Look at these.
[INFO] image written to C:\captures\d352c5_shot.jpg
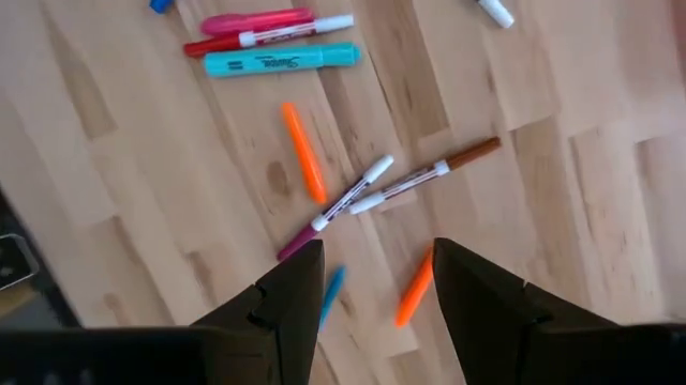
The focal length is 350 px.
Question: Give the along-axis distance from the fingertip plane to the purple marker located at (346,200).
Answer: 185 mm

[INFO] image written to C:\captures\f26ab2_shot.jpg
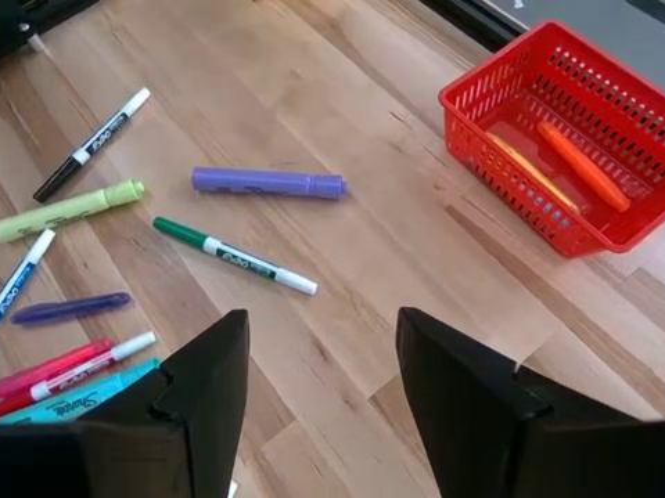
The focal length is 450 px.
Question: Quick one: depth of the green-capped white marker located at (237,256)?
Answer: 331 mm

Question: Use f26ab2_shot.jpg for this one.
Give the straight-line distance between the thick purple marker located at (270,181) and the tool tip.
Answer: 248 mm

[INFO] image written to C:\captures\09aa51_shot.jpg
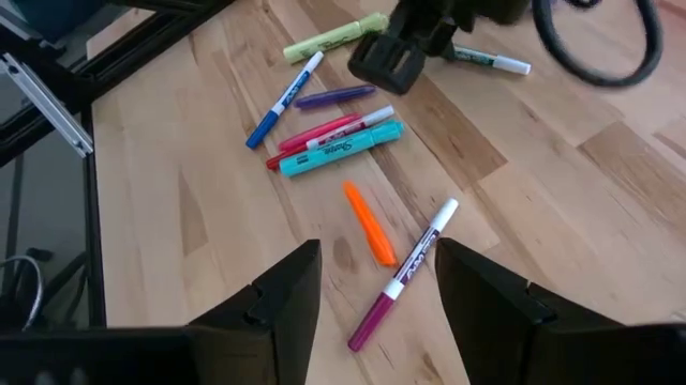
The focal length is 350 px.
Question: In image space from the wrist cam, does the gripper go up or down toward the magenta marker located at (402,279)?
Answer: down

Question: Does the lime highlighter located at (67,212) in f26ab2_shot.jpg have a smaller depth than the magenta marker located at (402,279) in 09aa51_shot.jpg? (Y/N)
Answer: N

